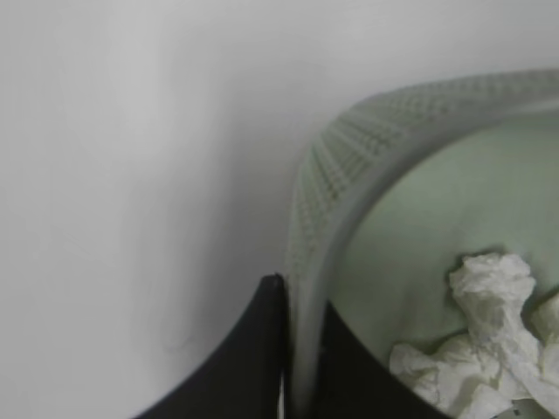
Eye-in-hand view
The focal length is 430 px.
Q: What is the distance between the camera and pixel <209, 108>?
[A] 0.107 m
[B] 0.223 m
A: B
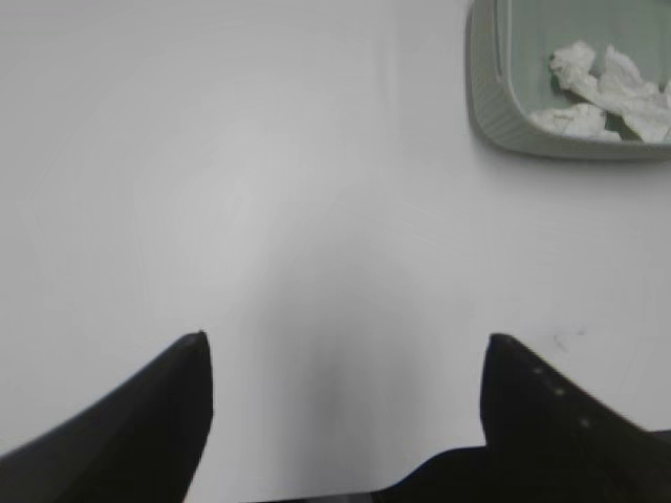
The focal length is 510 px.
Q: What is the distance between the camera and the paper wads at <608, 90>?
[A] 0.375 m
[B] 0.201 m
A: A
